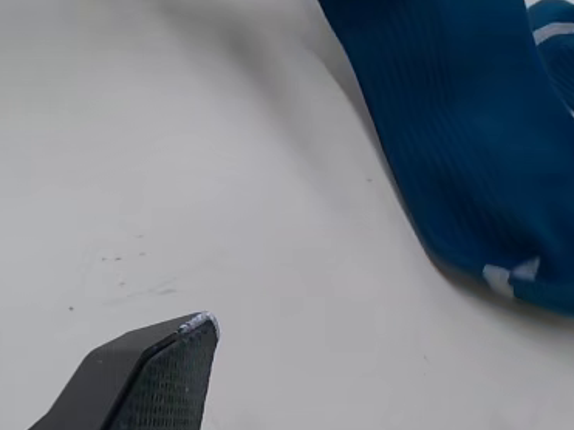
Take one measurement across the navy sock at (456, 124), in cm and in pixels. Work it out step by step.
Physical size ≈ 7.7 cm
Opposite edges: (385, 155), (551, 85)
Size in pixels = √((551 − 385)² + (155 − 85)²) = 180 px
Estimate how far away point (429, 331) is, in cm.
19.8
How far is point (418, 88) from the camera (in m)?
0.249
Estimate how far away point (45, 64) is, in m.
0.243
